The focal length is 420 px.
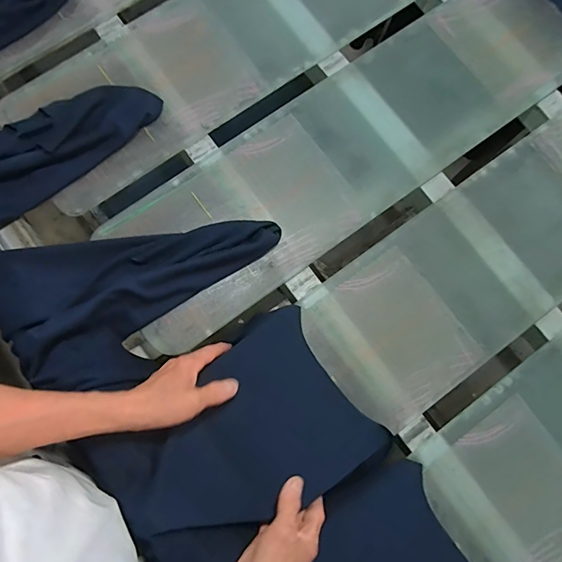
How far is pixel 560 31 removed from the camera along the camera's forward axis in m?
0.689

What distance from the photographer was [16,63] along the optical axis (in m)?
0.565

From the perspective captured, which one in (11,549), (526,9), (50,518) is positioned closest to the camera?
(11,549)

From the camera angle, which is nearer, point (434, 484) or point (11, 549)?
point (11, 549)

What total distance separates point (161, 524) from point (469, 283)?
473 millimetres

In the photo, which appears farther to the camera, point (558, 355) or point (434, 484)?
point (558, 355)

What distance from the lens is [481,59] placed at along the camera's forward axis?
0.664m

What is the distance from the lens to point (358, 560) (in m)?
0.481

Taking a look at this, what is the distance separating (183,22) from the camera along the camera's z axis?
60.4 cm

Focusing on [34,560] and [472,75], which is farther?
[472,75]

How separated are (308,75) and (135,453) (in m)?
0.553

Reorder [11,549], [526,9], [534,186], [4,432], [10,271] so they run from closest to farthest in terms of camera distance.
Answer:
[11,549]
[4,432]
[10,271]
[534,186]
[526,9]

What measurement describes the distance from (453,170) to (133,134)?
49.6 cm

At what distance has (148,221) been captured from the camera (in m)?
0.532

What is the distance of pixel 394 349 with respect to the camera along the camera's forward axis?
1.772 ft

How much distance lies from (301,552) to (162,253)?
0.365m

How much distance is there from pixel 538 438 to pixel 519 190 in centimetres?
32.3

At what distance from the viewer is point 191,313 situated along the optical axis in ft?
1.674

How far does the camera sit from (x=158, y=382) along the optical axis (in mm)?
436

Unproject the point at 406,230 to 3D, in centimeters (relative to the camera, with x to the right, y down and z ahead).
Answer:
(16.3, -6.5, 58.1)

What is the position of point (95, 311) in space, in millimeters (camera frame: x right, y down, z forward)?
(-217, 36, 468)

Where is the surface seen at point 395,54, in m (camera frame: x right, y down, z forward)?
(0.160, -0.324, 0.648)

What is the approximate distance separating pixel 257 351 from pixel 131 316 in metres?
0.158
